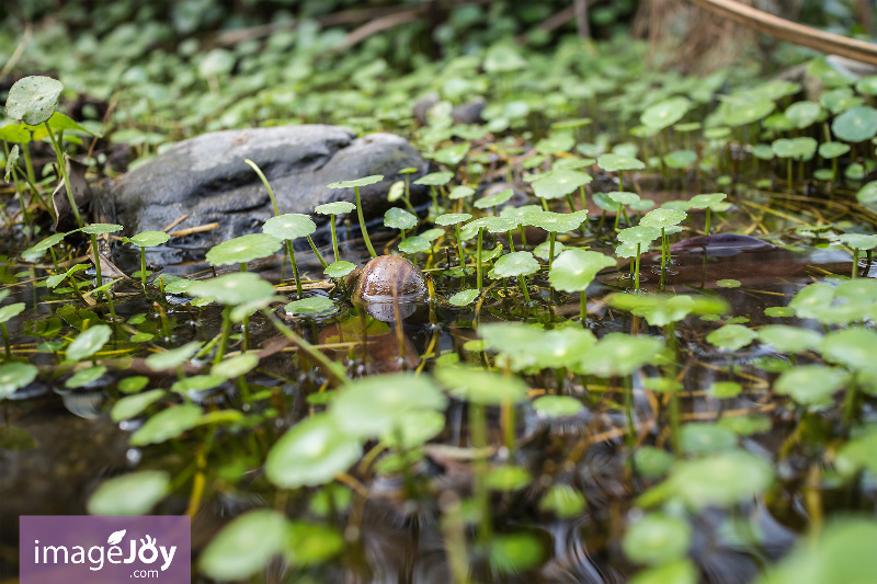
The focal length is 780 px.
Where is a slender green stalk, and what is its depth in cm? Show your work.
Location: (480, 469)
Edges: (476, 403), (485, 542)
Size in pixels = sqrt((485 - 476)**2 + (542 - 403)**2) = 139 px
Actual size ~ 4.1 cm
Depth = focal length * actual size / size in pixels = 780 * 4.1 / 139 = 23.0 cm
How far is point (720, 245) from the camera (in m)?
0.41
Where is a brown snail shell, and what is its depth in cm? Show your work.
Location: (387, 286)
Edges: (348, 286), (425, 287)
Size in pixels = sqrt((425 - 348)**2 + (287 - 286)**2) = 77 px
Actual size ~ 3.8 cm
Depth = focal length * actual size / size in pixels = 780 * 3.8 / 77 = 38.5 cm
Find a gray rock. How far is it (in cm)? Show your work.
Location: (238, 187)
Edges: (97, 204), (419, 155)
Size in pixels = sqrt((419 - 97)**2 + (204 - 155)**2) = 326 px
Actual size ~ 21.2 cm
Depth = focal length * actual size / size in pixels = 780 * 21.2 / 326 = 50.7 cm
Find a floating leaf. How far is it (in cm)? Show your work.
Location: (383, 402)
Edges: (330, 414), (437, 389)
Size in pixels = sqrt((437 - 330)**2 + (414 - 389)**2) = 110 px
Actual size ~ 3.2 cm
Depth = focal length * actual size / size in pixels = 780 * 3.2 / 110 = 22.7 cm
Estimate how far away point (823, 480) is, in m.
0.24
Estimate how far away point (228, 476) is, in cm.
25.9
